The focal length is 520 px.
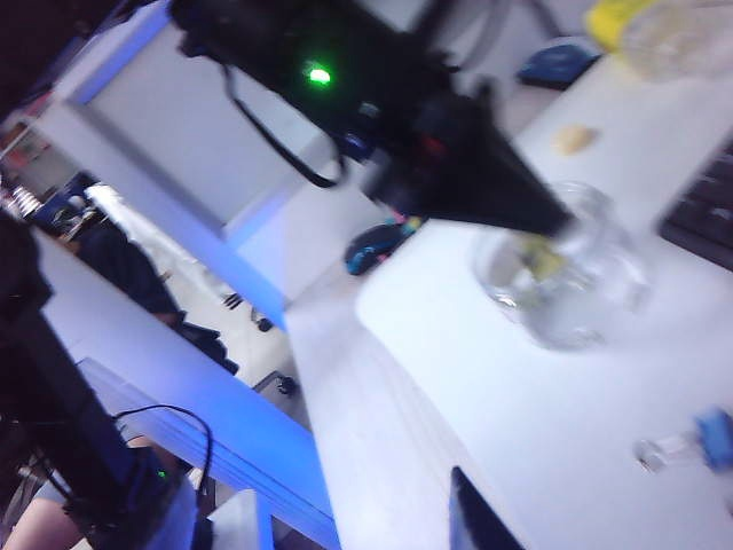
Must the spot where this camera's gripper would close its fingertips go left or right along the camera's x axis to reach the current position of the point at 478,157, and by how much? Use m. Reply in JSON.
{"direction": "right", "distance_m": 0.055}

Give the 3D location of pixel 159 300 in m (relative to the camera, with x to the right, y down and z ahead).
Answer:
(-0.700, 0.091, 1.715)

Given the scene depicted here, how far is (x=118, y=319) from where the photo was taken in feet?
2.567

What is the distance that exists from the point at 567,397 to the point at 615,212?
16.4cm

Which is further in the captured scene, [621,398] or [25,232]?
[25,232]

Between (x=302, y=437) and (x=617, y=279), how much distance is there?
0.733 m

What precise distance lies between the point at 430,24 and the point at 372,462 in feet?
1.276

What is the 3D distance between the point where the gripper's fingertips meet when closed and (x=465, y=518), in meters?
0.026

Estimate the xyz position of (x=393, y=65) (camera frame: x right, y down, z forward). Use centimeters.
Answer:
(0.9, -8.8, 22.1)

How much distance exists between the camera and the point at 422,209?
228 mm

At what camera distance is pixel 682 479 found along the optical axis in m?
0.259

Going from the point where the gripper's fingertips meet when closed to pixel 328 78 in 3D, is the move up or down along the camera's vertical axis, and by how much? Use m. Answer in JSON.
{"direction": "up", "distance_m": 0.122}

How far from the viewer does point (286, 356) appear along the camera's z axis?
223.6cm

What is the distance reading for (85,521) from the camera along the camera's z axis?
1.484 feet

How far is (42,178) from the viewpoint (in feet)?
10.039

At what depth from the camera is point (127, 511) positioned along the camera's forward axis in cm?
45.4

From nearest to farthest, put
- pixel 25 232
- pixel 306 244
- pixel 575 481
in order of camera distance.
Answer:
1. pixel 575 481
2. pixel 25 232
3. pixel 306 244

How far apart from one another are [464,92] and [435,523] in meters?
0.325

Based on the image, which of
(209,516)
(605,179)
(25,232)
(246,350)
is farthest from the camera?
(246,350)

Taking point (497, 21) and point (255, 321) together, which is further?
point (255, 321)

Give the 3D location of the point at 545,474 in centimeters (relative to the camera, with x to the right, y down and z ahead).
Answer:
(10.2, 11.9, 30.8)

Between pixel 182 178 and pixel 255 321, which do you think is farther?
pixel 255 321

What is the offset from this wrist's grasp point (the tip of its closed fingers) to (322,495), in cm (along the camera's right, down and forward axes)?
(-8.3, 36.7, 85.5)

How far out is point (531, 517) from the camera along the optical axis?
0.297m

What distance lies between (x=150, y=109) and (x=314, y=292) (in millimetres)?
340

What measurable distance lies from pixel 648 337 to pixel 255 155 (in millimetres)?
583

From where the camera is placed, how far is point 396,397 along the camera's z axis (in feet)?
1.721
